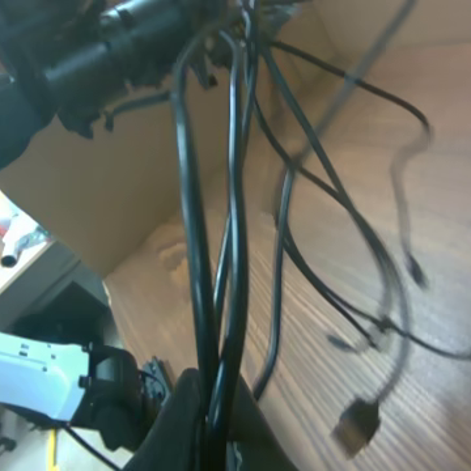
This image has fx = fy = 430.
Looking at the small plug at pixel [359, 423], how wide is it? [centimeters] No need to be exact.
3 centimeters

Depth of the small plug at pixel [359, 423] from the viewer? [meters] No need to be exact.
0.41 meters

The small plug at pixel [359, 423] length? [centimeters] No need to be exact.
5 centimeters

